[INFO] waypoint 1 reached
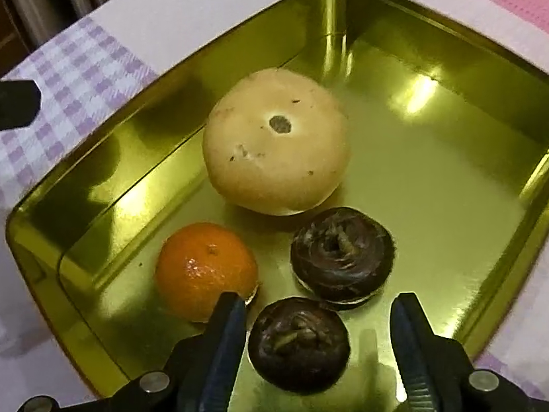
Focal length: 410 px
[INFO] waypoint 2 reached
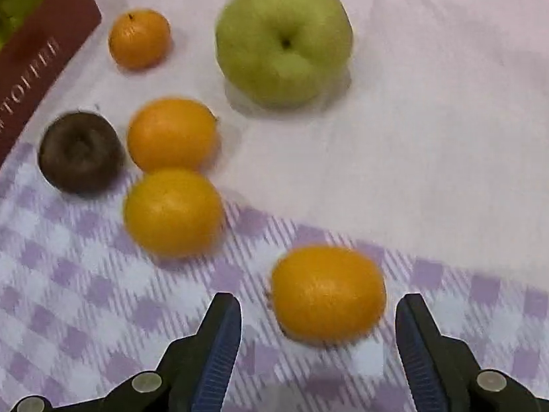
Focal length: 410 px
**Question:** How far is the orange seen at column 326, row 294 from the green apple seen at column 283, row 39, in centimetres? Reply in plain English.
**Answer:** Just about 11.0 cm.

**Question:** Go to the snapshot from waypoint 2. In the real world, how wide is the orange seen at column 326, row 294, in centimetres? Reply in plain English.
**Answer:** About 4.0 cm, judging by the image.

